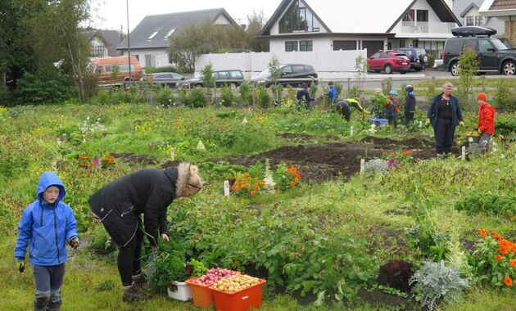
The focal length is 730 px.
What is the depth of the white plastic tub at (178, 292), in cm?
741.4
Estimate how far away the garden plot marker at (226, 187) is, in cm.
1137.5
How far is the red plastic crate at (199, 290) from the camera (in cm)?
719.9
